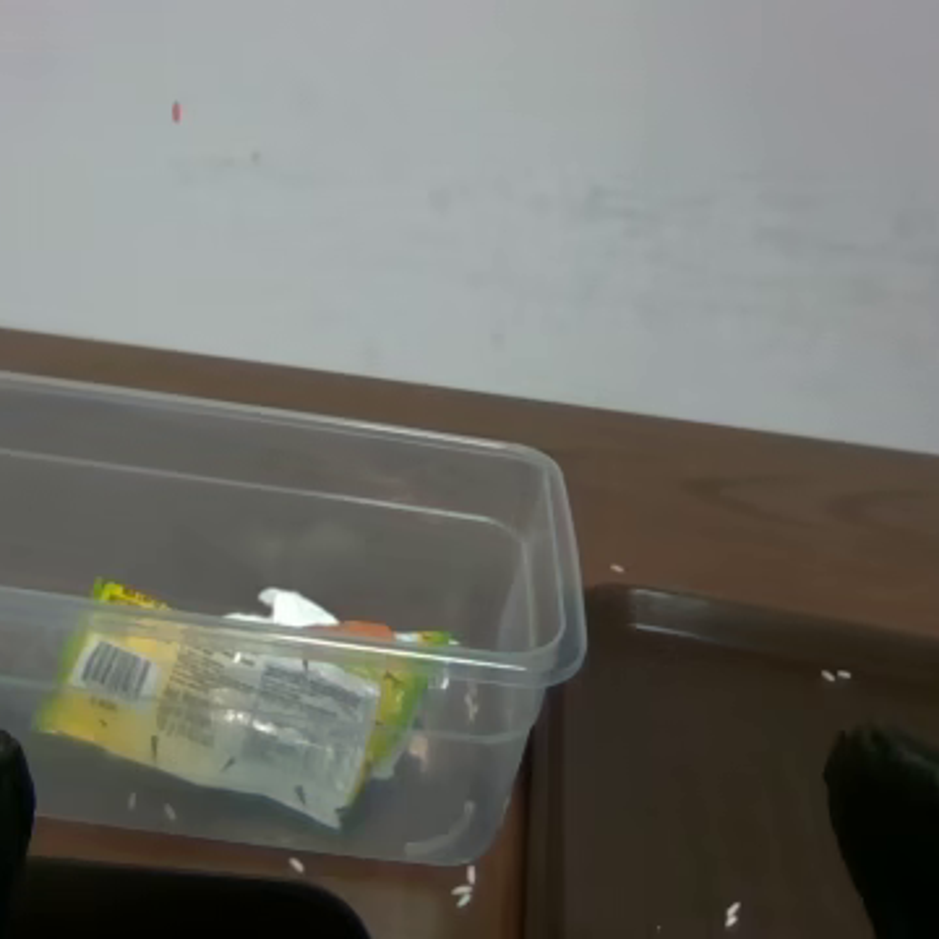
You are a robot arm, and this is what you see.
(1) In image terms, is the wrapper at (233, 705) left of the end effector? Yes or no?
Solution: Yes.
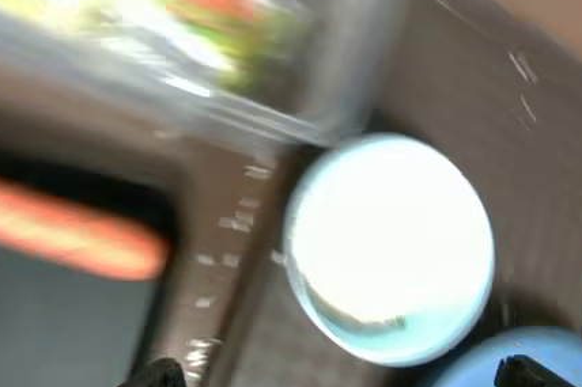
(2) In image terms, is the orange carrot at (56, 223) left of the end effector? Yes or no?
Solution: Yes.
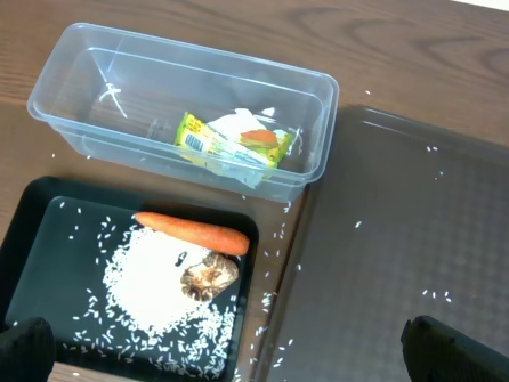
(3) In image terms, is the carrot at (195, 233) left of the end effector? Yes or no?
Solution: Yes.
